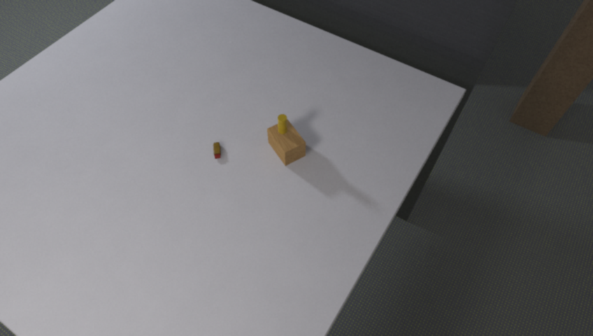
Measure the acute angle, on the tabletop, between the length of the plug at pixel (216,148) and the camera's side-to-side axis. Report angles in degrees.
80 degrees

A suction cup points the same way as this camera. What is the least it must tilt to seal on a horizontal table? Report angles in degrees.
33 degrees

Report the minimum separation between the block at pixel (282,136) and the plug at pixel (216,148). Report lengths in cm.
10.0 cm

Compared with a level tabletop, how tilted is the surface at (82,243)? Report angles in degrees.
0 degrees

